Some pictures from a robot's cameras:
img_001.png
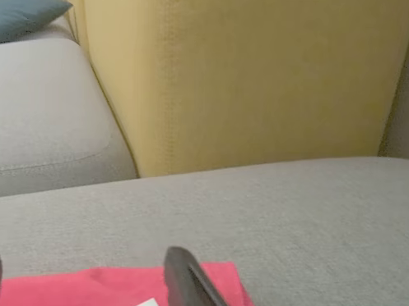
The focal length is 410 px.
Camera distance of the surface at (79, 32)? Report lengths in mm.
1596 millimeters
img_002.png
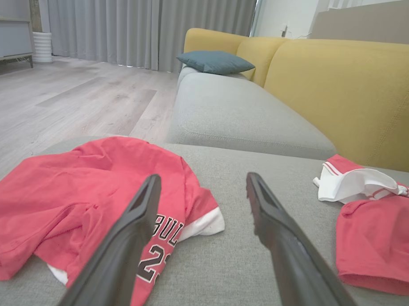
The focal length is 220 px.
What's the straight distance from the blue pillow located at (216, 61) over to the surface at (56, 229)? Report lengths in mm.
1658 millimeters
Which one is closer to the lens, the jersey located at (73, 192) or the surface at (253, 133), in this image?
The jersey located at (73, 192)
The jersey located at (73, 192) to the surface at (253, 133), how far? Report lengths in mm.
530 millimeters
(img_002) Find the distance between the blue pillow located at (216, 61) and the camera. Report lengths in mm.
1655 millimeters
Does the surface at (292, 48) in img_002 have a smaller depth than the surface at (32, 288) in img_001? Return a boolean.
False
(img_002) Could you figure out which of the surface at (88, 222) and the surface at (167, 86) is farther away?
The surface at (167, 86)
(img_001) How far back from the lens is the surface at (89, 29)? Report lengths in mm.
1273 millimeters
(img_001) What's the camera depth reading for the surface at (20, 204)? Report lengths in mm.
347 millimeters
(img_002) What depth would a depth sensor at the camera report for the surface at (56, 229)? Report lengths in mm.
201 millimeters
